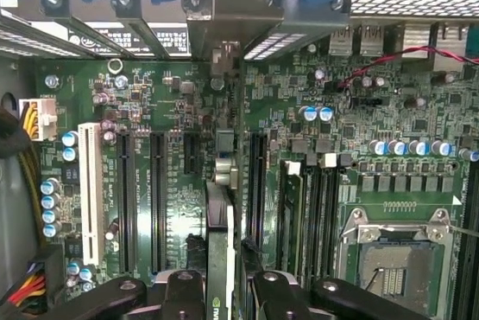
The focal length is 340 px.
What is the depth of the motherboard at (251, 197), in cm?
21.7
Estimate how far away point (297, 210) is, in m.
0.213
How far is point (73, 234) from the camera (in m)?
0.216
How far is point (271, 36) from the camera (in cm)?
11.8
